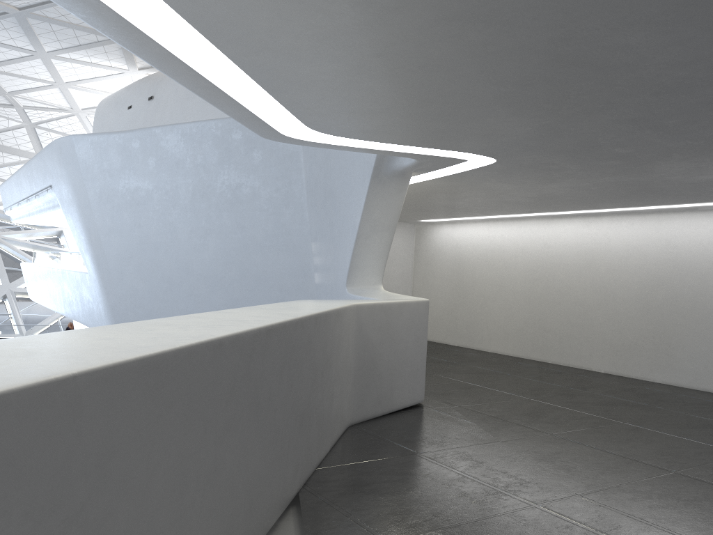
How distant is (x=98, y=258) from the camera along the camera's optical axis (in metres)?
17.9

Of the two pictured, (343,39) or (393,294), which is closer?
(343,39)

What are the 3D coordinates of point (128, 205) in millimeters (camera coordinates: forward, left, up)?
(17277, 6380, 1744)

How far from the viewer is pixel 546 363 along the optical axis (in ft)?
52.7

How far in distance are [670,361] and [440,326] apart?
291 inches

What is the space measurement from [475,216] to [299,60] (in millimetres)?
13055

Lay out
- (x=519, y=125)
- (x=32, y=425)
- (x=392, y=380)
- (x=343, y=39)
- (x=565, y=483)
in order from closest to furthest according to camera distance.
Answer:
1. (x=32, y=425)
2. (x=343, y=39)
3. (x=565, y=483)
4. (x=519, y=125)
5. (x=392, y=380)

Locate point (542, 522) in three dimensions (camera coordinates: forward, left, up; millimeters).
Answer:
(5421, -1629, -2234)

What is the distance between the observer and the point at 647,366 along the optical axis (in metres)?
14.0

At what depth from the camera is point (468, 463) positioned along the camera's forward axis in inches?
276

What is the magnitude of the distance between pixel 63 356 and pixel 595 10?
12.1 feet

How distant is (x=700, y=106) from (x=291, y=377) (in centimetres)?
471

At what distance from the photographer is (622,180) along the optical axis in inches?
403

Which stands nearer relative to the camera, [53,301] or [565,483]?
[565,483]

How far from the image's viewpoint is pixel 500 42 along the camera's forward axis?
4494 mm

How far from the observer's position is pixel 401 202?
1102 centimetres

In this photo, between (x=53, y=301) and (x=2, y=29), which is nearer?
(x=53, y=301)

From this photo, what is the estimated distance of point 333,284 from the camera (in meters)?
12.8

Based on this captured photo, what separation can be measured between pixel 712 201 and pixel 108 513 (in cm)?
1258

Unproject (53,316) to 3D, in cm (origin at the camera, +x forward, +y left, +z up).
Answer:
(4138, 2032, -329)

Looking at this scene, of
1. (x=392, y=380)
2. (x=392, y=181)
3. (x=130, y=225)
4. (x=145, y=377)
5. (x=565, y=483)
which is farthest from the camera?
(x=130, y=225)

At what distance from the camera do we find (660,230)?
13.9m

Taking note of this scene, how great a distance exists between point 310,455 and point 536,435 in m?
3.71
